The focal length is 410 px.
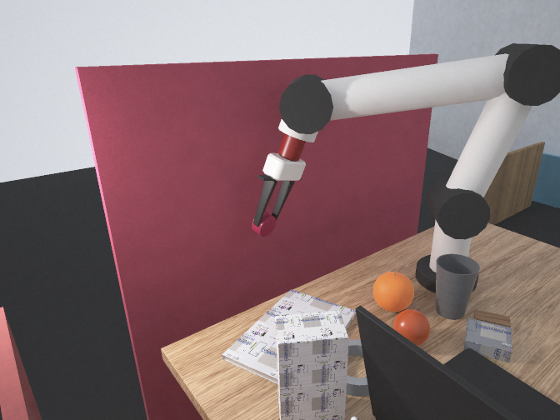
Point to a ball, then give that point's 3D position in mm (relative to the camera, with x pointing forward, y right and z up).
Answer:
(412, 326), at (717, 235, -206)

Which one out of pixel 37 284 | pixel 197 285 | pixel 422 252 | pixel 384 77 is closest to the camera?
pixel 384 77

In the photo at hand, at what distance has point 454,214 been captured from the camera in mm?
822

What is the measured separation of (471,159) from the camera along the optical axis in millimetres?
803

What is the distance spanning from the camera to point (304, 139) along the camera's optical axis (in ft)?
2.771

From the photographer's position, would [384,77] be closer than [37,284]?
Yes

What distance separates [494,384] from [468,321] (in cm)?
14.4

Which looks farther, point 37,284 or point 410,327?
point 37,284

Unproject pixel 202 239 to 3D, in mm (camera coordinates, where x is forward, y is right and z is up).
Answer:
(959, -174, -67)

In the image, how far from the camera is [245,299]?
109.1 cm

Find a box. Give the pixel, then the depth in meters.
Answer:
(488,339), 0.721 meters

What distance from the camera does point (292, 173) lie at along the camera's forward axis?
2.914 feet

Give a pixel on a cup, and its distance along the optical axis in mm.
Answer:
(454, 284), 775 mm

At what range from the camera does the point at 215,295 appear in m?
1.029

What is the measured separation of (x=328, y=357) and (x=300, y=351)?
4.1 cm

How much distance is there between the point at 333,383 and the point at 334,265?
704 millimetres

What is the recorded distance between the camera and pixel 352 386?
2.120 ft

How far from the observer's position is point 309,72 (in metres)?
0.987

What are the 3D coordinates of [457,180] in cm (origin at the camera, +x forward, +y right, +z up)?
(83.0, 36.6, 6.1)

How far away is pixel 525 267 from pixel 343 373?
0.676 metres
